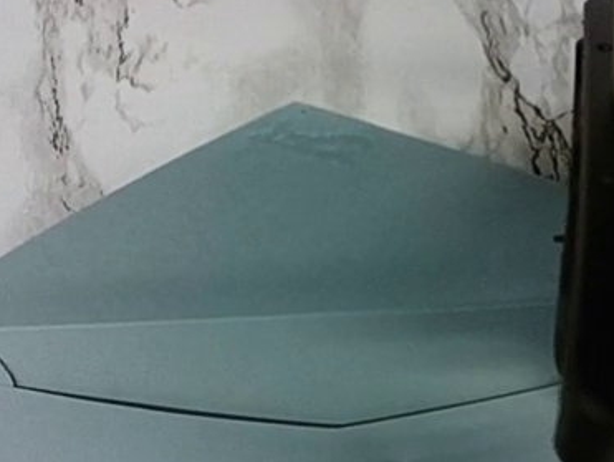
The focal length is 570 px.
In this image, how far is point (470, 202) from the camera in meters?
0.139

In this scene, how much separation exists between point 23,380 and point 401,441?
109 mm

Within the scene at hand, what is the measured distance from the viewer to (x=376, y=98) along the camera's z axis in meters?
0.146

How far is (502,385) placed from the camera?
13.5cm

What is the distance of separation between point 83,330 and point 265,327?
5.2cm

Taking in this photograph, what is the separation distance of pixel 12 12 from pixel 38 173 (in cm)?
5.8

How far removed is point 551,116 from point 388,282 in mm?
62

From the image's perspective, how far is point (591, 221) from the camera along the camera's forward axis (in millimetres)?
56

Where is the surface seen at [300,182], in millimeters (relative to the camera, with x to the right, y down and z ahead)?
(-2, -12, 145)

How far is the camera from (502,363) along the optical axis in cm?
13.5

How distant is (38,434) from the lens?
0.150 m

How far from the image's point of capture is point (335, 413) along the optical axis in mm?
139

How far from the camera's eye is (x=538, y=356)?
0.134 meters

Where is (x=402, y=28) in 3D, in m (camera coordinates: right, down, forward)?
(0.025, -0.055, 0.146)

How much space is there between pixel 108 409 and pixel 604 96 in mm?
140

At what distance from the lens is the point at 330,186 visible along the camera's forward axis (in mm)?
144

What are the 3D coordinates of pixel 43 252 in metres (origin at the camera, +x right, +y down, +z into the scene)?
(-0.076, 0.005, 0.154)
